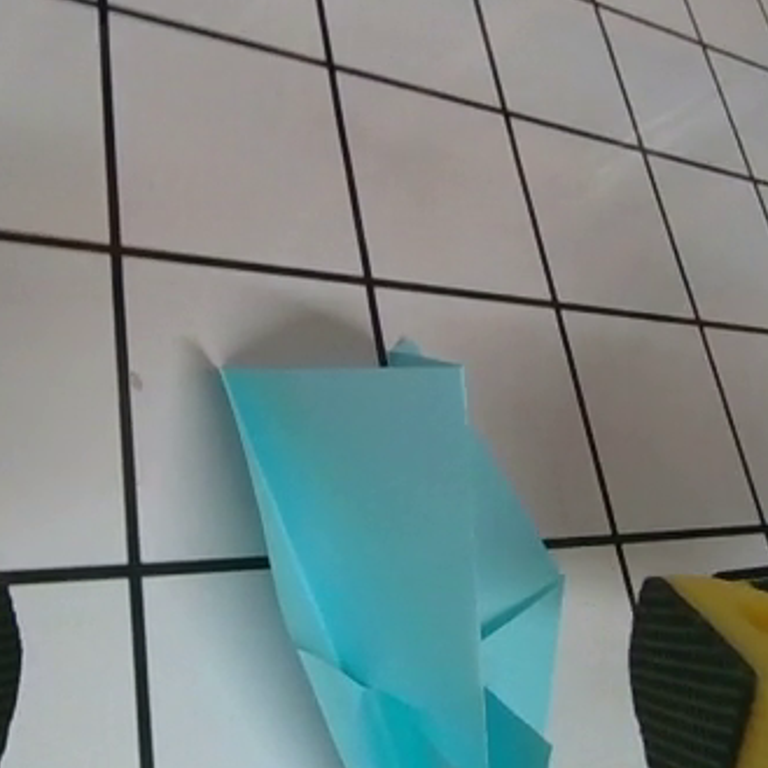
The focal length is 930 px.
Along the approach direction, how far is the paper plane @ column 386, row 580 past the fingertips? about 0.145 m
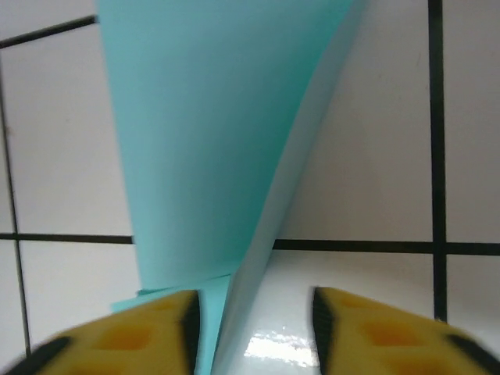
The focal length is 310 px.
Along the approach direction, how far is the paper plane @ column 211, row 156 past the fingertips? about 0.044 m
